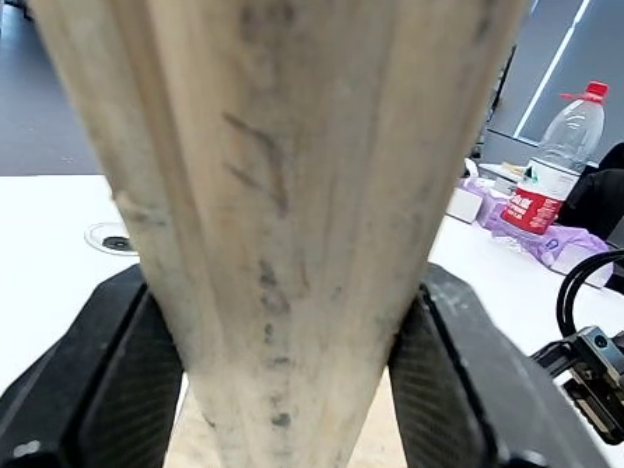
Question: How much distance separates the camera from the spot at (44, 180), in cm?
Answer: Close to 41 cm.

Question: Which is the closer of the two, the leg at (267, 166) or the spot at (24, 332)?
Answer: Looks like the leg at (267, 166).

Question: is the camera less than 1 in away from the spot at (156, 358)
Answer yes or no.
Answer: no

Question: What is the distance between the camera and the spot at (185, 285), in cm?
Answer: Close to 6 cm.

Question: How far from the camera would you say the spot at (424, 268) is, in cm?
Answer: Depth: 7 cm.

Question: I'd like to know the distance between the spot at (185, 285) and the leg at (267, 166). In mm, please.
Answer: The distance is about 25 mm.

